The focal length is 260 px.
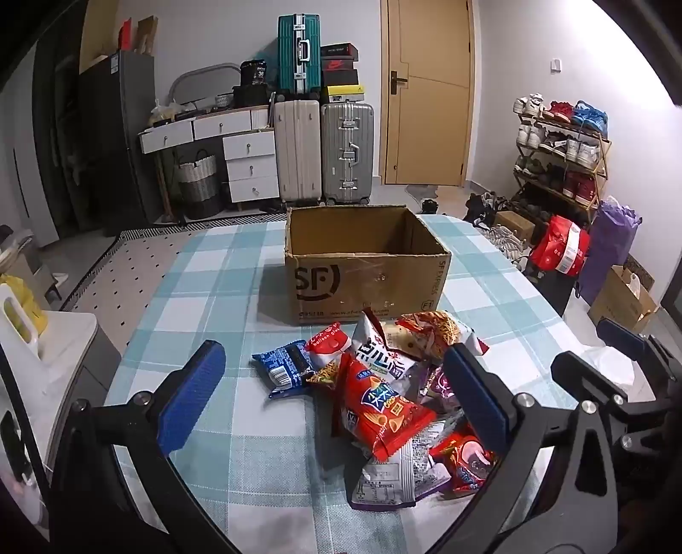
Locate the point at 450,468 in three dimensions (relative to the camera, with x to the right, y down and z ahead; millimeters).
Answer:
(99, 173, 160)

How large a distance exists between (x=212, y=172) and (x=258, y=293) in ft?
5.314

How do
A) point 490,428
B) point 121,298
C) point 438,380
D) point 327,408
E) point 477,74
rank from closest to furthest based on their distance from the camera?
point 490,428
point 438,380
point 327,408
point 121,298
point 477,74

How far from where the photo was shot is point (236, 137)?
1.464 meters

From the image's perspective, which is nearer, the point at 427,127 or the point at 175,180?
the point at 175,180

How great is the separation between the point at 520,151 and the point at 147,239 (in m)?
2.744

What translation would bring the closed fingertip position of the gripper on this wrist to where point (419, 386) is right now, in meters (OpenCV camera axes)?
(0.080, 0.078, 0.090)

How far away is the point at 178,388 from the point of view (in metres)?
0.067

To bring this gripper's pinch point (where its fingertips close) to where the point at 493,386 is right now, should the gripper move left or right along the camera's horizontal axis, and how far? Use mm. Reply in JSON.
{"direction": "right", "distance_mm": 54}

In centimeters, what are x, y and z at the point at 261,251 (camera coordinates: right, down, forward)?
(-14.5, -3.3, 50.4)

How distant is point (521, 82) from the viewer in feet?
4.254

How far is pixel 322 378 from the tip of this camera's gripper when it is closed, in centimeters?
12.8

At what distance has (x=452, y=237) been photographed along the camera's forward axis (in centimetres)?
55.0

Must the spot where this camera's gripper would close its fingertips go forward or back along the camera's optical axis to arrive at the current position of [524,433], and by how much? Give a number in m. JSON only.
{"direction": "back", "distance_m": 0.085}

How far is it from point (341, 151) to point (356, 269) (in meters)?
1.528

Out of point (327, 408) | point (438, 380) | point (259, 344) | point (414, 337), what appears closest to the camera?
point (438, 380)

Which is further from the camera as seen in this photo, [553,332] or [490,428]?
[553,332]

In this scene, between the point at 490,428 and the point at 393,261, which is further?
the point at 393,261

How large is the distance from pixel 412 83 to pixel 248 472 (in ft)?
8.412

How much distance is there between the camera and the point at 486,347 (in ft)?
0.907

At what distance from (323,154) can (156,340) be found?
161.2 centimetres

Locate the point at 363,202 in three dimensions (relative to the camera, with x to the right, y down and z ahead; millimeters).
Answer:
(202, -474, 1852)

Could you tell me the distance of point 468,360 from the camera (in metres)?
0.089

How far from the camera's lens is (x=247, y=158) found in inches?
61.68

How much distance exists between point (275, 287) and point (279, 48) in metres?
1.650

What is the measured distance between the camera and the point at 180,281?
0.420 meters

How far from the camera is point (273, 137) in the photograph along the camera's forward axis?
4.962 feet
